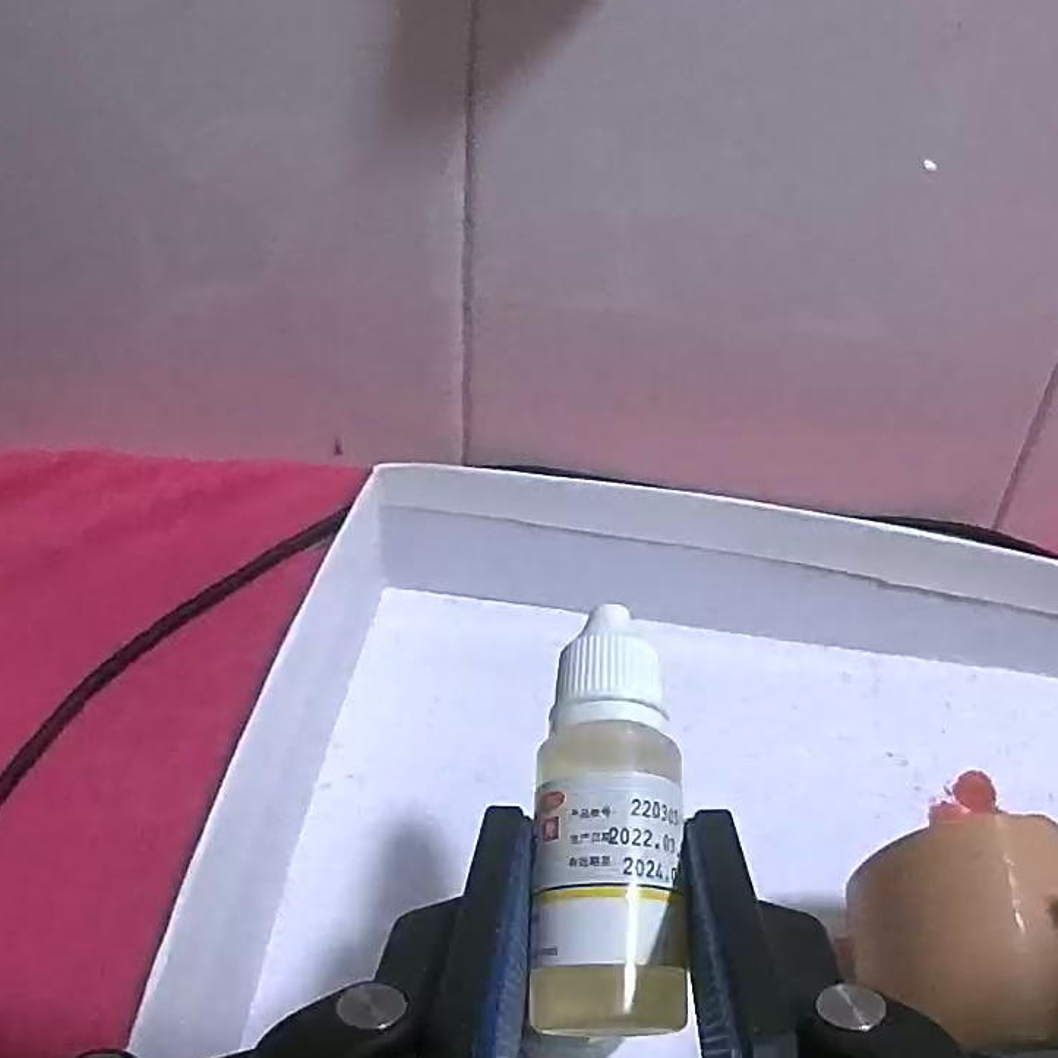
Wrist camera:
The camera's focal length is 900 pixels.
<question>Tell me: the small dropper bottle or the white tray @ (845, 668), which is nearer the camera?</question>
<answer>the small dropper bottle</answer>
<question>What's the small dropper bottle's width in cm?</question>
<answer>1.9 centimetres</answer>
